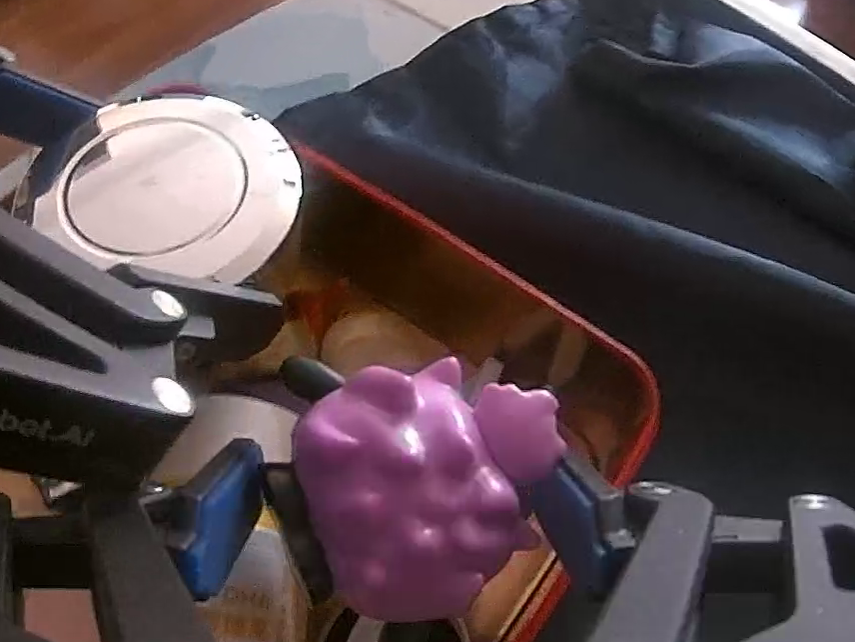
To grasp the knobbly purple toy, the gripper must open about 46 mm.
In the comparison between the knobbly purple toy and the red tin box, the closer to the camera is the knobbly purple toy.
